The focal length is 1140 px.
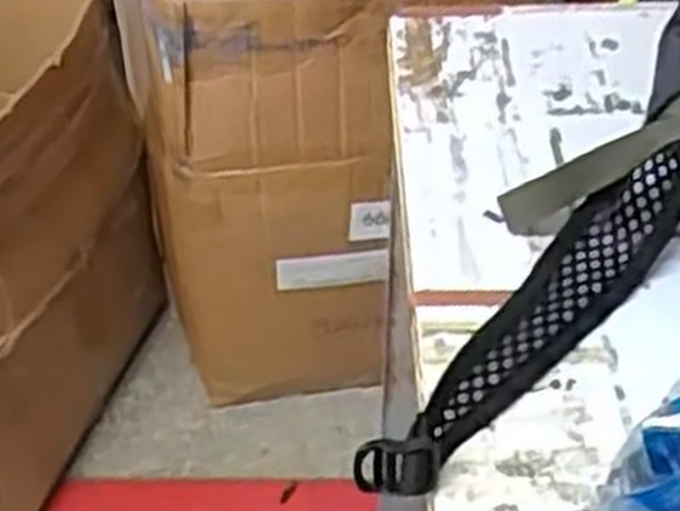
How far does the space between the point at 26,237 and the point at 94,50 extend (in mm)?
207

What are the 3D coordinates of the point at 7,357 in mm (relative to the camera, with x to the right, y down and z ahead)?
(-341, 105, 1147)

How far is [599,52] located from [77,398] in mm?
869

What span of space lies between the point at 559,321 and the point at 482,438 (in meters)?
0.082

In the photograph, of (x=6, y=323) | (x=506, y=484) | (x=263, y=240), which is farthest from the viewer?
(x=263, y=240)

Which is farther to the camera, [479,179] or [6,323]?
[6,323]

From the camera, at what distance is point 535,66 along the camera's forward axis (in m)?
0.718

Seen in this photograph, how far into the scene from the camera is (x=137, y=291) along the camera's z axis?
1396 mm

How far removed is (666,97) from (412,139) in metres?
0.142

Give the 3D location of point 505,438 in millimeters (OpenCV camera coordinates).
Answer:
(74, 82, 516)

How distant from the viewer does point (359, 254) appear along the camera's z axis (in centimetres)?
126.6

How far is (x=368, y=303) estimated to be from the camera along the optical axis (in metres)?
1.320

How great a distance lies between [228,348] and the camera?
135.8 cm

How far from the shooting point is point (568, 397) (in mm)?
534

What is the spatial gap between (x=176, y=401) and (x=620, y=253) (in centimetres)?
95.9

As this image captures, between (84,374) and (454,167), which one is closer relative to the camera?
(454,167)

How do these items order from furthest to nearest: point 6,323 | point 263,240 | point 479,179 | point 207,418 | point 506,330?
point 207,418 → point 263,240 → point 6,323 → point 479,179 → point 506,330

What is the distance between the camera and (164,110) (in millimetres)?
1163

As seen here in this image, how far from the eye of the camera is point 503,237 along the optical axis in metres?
0.610

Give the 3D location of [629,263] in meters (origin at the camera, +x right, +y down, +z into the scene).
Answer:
(0.144, 0.004, 0.585)

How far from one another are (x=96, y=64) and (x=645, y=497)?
0.898 m

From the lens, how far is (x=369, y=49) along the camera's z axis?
1122 millimetres

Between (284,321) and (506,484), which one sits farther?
(284,321)
